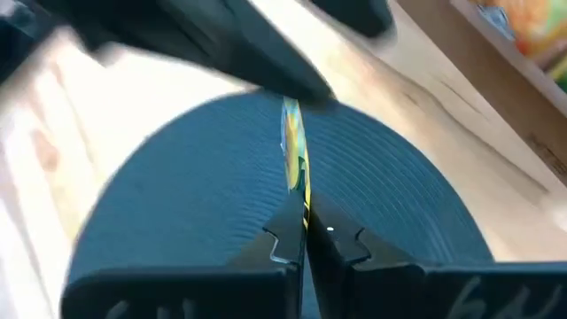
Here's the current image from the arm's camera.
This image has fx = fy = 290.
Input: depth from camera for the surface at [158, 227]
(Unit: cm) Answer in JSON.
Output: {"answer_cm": 26.9}
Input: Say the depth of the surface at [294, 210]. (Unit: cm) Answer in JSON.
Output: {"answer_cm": 8.8}
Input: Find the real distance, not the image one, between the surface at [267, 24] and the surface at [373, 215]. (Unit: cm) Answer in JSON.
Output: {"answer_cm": 17.0}
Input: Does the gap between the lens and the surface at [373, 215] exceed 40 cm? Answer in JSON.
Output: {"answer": false}
